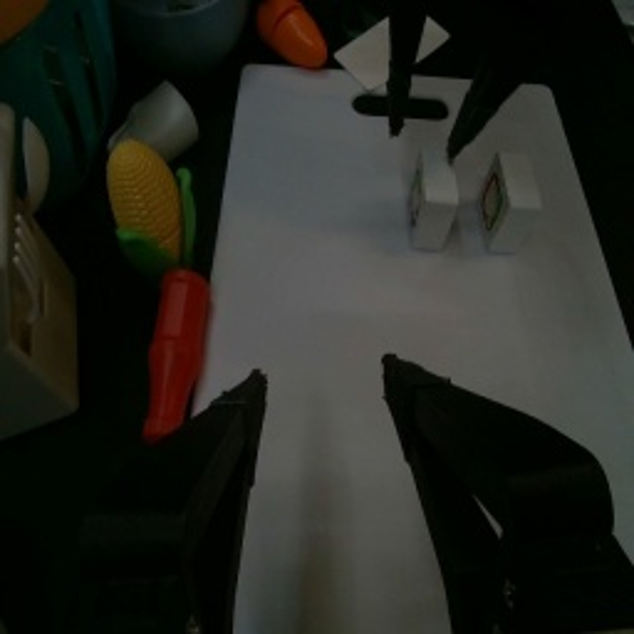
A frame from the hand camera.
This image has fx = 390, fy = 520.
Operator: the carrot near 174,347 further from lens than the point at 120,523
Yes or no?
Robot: Yes
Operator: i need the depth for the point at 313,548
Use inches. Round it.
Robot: 8 in
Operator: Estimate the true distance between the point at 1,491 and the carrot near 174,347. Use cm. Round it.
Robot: 11 cm
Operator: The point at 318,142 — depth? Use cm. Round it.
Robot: 30 cm
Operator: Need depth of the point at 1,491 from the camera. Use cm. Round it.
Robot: 21 cm
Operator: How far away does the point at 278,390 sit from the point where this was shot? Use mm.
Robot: 228 mm
